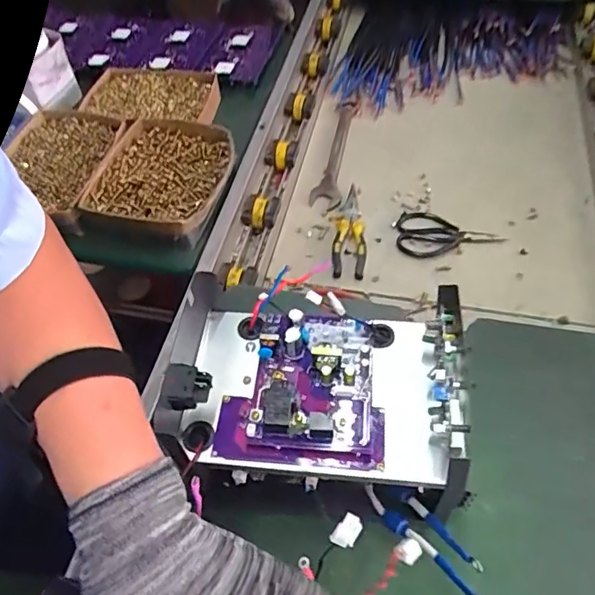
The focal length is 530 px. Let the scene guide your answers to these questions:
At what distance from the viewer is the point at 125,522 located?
289 mm

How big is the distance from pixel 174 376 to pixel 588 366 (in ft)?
1.506

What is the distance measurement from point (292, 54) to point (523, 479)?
32.45 inches

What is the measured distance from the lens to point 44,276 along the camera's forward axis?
1.178 feet

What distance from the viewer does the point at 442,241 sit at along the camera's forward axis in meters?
0.820

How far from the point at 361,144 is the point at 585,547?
29.12 inches

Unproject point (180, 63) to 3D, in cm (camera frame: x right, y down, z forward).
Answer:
(-22.1, -44.1, 99.3)

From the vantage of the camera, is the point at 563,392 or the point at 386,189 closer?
the point at 563,392

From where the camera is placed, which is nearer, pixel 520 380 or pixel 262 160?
pixel 520 380

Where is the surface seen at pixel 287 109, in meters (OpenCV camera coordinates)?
(-0.019, -0.348, 0.979)

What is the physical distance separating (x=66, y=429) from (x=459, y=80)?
3.506 ft

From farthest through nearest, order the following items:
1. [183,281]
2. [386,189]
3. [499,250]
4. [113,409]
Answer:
[386,189]
[499,250]
[183,281]
[113,409]

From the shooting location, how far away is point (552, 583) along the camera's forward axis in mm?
471

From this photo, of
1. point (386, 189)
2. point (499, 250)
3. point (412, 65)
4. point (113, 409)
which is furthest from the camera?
point (412, 65)

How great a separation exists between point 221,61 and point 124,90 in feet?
0.595

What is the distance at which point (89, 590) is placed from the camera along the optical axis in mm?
281

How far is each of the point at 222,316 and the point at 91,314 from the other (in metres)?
0.155

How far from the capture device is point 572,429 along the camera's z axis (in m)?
0.560

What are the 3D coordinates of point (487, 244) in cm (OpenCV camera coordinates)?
(29.4, -8.2, 82.0)

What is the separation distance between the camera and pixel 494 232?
825 millimetres

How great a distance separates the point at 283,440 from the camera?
16.48 inches

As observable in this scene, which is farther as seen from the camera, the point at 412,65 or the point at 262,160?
the point at 412,65

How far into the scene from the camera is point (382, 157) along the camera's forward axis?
964 mm
